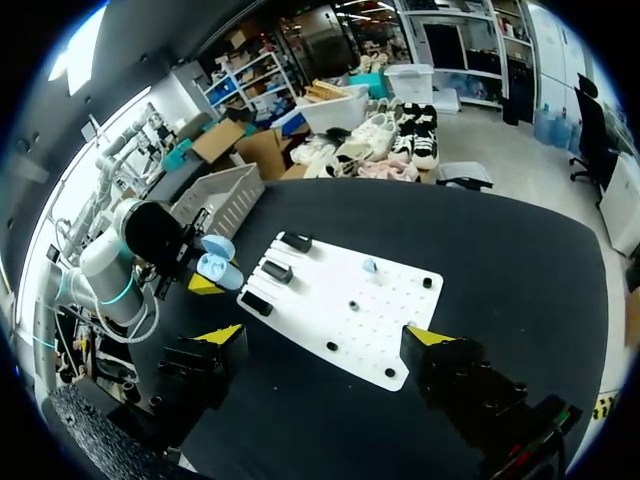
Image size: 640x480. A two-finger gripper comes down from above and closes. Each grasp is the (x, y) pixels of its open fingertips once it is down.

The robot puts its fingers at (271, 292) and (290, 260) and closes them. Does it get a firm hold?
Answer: Yes

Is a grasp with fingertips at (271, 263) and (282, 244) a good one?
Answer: No

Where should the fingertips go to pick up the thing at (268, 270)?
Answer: [[275, 286], [288, 265]]

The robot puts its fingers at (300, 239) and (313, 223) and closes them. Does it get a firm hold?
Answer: No

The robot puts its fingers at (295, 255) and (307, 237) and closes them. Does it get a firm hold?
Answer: Yes

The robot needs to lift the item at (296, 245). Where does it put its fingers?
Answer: [[291, 261], [310, 231]]

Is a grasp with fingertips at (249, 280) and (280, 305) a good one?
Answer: No

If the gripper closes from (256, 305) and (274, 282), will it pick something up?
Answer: No

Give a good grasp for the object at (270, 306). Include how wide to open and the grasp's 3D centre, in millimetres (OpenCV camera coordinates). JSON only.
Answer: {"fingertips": [[253, 316], [266, 294]], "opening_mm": 42, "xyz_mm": [-103, 87, 319]}

